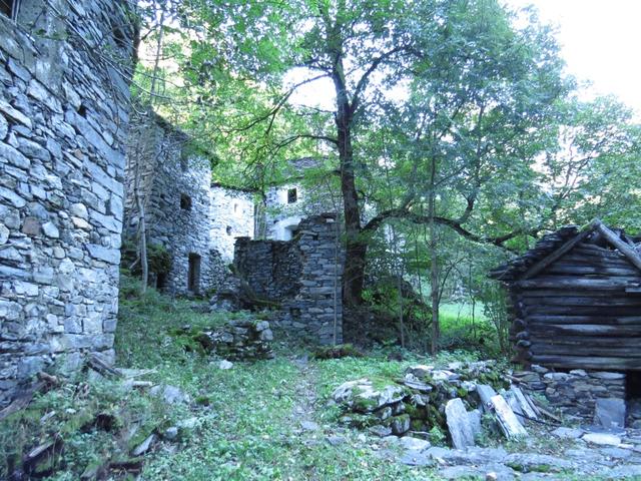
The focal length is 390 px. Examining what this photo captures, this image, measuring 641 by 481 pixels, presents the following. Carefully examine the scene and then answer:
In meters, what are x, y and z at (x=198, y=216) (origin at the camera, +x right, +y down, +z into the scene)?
(-4.69, -0.91, 15.03)

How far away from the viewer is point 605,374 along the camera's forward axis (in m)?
7.46

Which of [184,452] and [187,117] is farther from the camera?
[187,117]

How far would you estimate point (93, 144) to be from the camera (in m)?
4.66

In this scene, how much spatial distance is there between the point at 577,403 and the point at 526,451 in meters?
3.34

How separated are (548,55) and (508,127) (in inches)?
85.2

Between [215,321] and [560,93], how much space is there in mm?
9389

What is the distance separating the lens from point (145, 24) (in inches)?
164

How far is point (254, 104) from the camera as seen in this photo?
11.2 metres

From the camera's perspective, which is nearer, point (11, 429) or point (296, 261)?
point (11, 429)

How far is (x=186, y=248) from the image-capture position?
14148 millimetres

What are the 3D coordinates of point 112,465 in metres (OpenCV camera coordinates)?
(-1.57, 1.70, 2.94)

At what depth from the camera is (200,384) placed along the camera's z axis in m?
5.36

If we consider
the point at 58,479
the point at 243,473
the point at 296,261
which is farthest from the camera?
the point at 296,261

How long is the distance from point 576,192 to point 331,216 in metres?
6.16

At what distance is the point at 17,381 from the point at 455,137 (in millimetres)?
8536

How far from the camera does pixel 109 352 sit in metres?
4.80

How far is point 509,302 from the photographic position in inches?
339

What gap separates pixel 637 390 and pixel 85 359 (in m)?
10.4

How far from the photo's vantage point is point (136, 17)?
3.76 metres

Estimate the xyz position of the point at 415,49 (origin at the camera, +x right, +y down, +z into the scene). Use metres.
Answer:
(2.43, -4.89, 9.99)

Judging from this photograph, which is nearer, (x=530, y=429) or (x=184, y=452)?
(x=184, y=452)

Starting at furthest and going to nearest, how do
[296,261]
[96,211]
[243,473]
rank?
1. [296,261]
2. [96,211]
3. [243,473]
